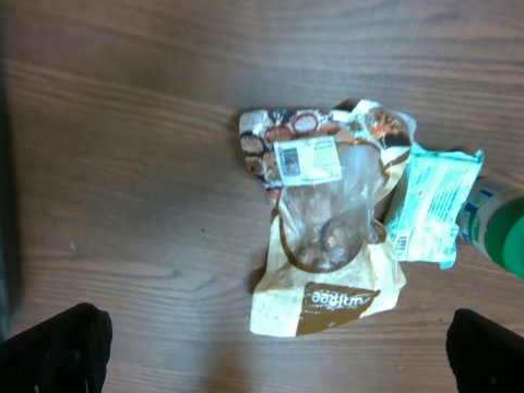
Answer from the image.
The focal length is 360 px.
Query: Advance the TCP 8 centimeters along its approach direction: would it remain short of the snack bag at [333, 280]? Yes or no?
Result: Yes.
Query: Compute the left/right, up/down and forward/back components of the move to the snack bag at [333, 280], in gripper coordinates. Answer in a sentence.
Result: In the end effector's frame, the offset from the fingertips to the snack bag at [333, 280] is 4.8 centimeters to the right, 13.4 centimeters down and 18.3 centimeters forward.
